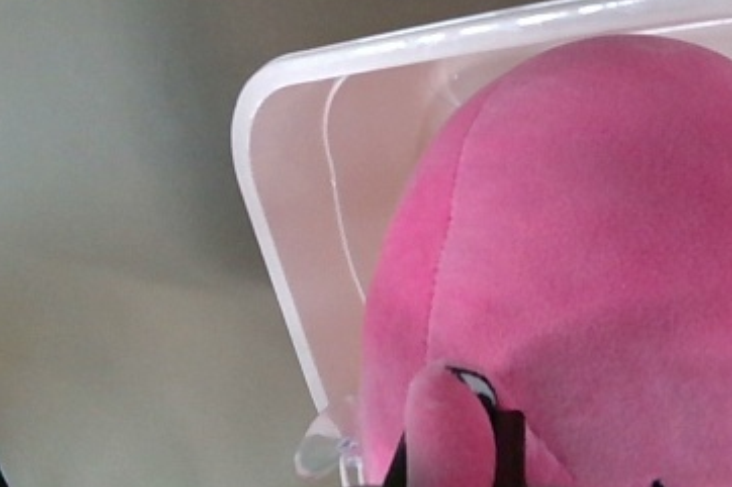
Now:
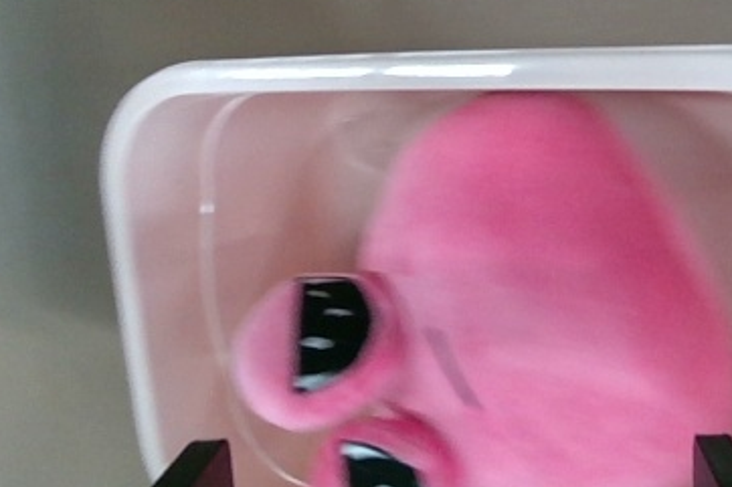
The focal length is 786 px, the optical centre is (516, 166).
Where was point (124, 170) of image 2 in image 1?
[252, 157]
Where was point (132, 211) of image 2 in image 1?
[266, 192]
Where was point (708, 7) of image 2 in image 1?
out of view
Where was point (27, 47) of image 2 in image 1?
[173, 46]
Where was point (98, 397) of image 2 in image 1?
[289, 347]
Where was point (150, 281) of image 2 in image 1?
[294, 253]
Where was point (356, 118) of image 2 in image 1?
[463, 69]
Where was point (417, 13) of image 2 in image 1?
out of view
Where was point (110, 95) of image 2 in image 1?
[247, 79]
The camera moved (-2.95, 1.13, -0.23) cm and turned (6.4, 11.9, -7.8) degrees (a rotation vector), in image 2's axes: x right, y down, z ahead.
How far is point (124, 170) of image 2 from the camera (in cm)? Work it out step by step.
Same point in image 1: (252, 157)
Lens distortion: small
Corrected for the turn = (252, 157) rotated by (-6.4, -11.9, 7.8) degrees = (51, 197)
Disparity in x = 51 − 124 = -73 px
Pixels from centre = 51 − 516 = -465 px
Depth = (focal length × move right − pixels from centre × move ahead) ÷ disparity = (786 × (-2.95) − (-465) × (-0.23)) ÷ (-73) = (-2318.7 − 106.95) ÷ (-73) = -2425.65 ÷ (-73) = 33.2 cm
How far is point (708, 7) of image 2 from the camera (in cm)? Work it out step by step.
Same point in image 1: out of view, so can't triangulate
Depth by eye ≈ 37.1 cm
